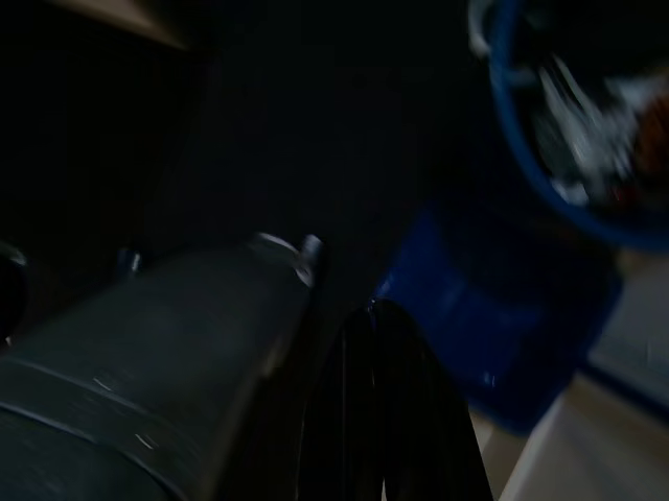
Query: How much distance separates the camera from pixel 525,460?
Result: 51.7 centimeters.
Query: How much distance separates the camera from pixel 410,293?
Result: 62.5 centimeters.
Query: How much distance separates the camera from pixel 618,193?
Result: 45.0 centimeters.
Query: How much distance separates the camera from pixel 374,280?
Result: 67.0 centimeters.
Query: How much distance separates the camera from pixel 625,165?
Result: 43.7 centimeters.
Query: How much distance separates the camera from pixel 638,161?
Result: 42.8 centimeters.
